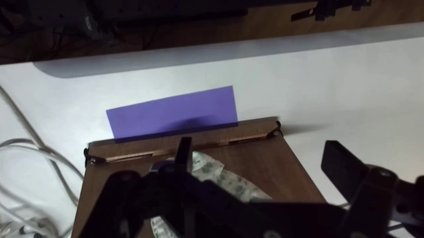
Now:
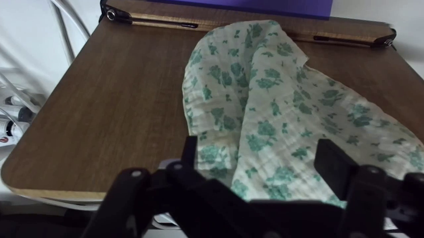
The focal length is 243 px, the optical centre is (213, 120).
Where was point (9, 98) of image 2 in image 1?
[21, 228]
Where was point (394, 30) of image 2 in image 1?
[279, 123]
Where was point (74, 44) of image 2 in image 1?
[67, 178]
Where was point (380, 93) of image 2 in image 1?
[269, 178]
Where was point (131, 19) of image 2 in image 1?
[107, 161]
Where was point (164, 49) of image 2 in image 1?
hidden
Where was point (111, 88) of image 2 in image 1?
hidden
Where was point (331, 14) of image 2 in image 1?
[238, 119]
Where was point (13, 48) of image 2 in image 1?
[21, 192]
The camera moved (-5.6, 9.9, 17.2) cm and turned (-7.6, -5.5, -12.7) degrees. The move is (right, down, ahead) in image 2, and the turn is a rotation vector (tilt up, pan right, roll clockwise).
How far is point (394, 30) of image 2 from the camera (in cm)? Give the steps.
Match in image 1: (279, 123)
Lens distortion: small
With the camera's turn undone = (279, 123) rotated by (7.6, 5.5, 12.7) degrees = (306, 108)
Shift in x = 306 − 394 = -88 px
Pixels from centre = 306 − 213 = 93 px
Depth = (focal length × move right − pixels from centre × move ahead) ÷ shift = (243 × (-5.6) − 93 × 17.2) ÷ (-88) = (-1360.8 − 1599.6) ÷ (-88) = -2960.4 ÷ (-88) = 33.6 cm
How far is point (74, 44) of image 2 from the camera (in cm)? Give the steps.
Match in image 1: (67, 178)
Lens distortion: small
With the camera's turn undone = (67, 178) rotated by (7.6, 5.5, 12.7) degrees = (94, 114)
Shift in y = 114 − 44 = 70 px
Pixels from centre = 114 − 120 = -6 px
Depth = (focal length × move down − pixels from centre × move ahead) ÷ shift = (243 × 9.9 − (-6) × 17.2) ÷ 70 = (2405.7 − (-103.2)) ÷ 70 = 2508.9 ÷ 70 = 35.8 cm
